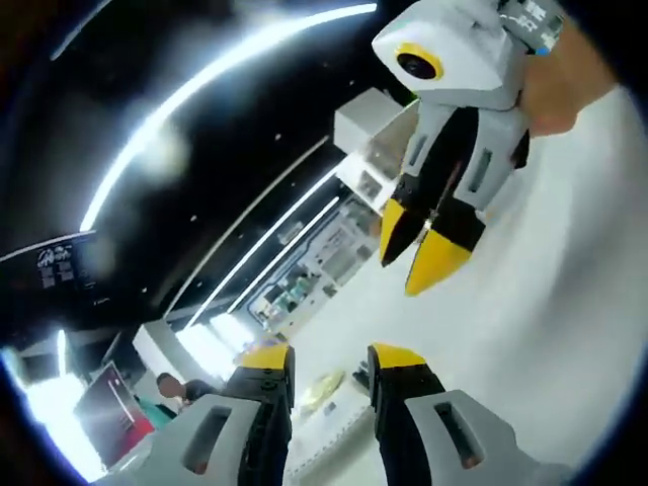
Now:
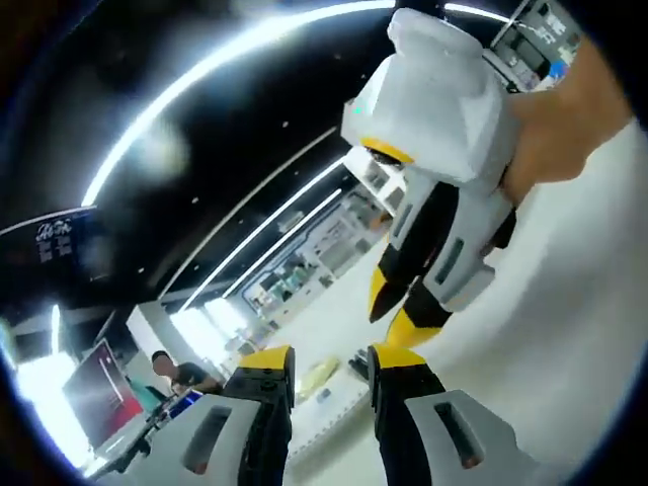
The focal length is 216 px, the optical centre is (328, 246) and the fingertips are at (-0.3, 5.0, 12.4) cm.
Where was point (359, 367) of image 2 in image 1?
[362, 378]
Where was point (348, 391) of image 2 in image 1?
[352, 404]
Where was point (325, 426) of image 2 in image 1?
[332, 439]
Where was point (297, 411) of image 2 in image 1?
[304, 423]
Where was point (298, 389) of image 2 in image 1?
[305, 398]
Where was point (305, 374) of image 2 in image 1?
[312, 384]
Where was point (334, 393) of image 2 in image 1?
[339, 406]
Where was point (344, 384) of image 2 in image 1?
[349, 396]
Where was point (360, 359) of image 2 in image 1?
[363, 371]
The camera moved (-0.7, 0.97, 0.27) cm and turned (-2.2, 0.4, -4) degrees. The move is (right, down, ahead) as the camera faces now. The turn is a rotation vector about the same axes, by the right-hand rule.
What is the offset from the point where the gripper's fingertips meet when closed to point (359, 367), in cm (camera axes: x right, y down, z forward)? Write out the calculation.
In image 1: (362, 378)
Lens distortion: too large to triangulate
Depth ≈ 21.5 cm
Right of the camera ≈ 3.6 cm
Down from the camera ≈ 13.7 cm
Offset = (right, down, depth) - fingertips = (3.6, 13.7, 21.5) - (-0.3, 5.0, 12.4) = (3.9, 8.7, 9.1) cm
Between the fingers? no
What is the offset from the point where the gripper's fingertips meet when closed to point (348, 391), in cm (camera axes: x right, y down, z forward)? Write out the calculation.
In image 1: (352, 404)
Lens distortion: too large to triangulate
Depth ≈ 16.1 cm
Right of the camera ≈ 1.8 cm
Down from the camera ≈ 13.0 cm
Offset = (right, down, depth) - fingertips = (1.8, 13.0, 16.1) - (-0.3, 5.0, 12.4) = (2.1, 8.0, 3.7) cm
Between the fingers? no
